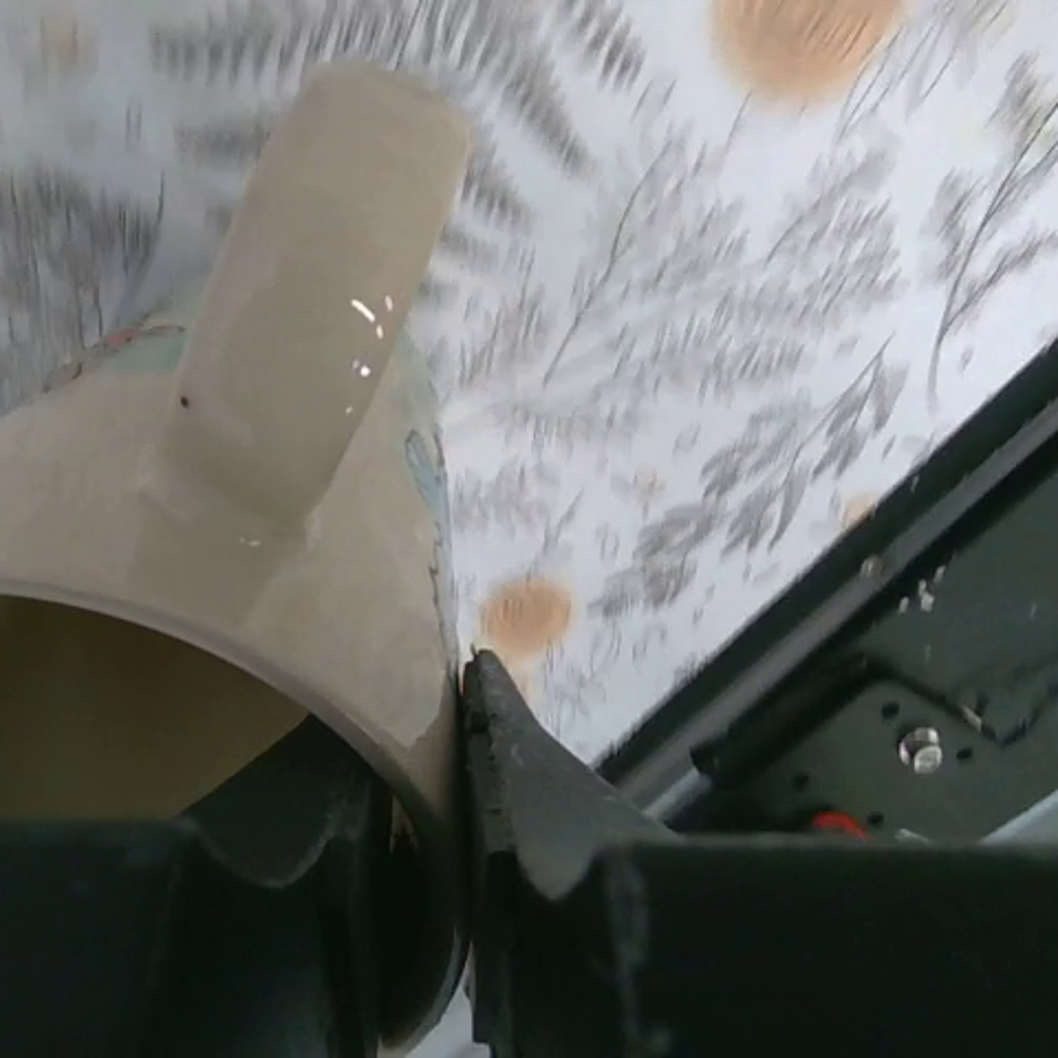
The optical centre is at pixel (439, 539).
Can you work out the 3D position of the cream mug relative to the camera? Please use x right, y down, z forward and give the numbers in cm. [-2.7, 0.4, 8.9]
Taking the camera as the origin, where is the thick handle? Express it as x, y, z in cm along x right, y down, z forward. [-0.8, -3.4, 9.2]
